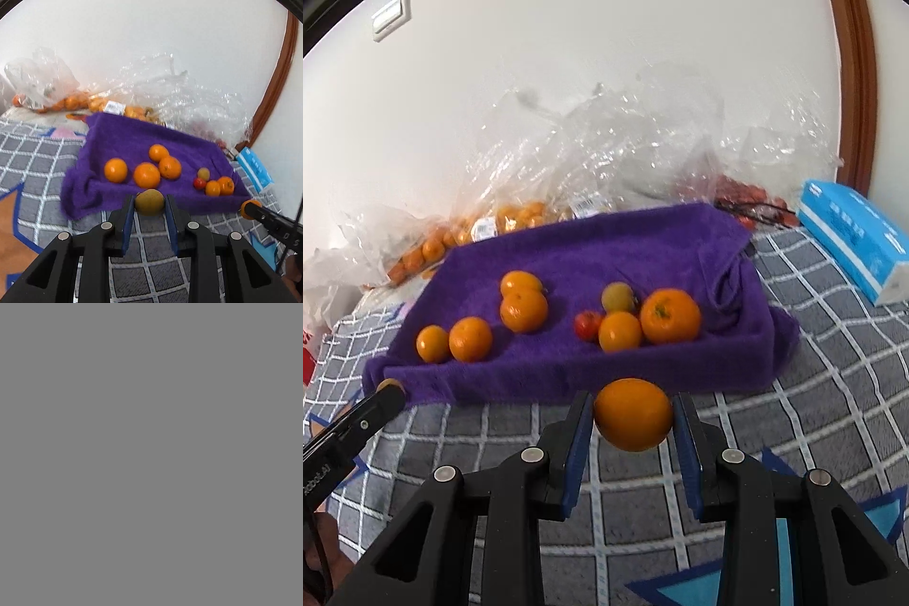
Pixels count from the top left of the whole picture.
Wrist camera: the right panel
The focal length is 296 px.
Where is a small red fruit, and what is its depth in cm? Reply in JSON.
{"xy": [588, 326], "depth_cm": 21.8}
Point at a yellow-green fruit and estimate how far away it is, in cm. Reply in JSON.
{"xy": [617, 296], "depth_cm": 23.2}
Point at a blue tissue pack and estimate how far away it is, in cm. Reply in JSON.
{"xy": [861, 238], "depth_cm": 20.6}
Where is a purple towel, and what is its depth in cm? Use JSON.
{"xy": [589, 252], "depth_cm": 32.4}
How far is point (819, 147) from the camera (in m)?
0.301
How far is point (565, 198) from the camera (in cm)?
34.7
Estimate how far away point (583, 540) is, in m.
0.129
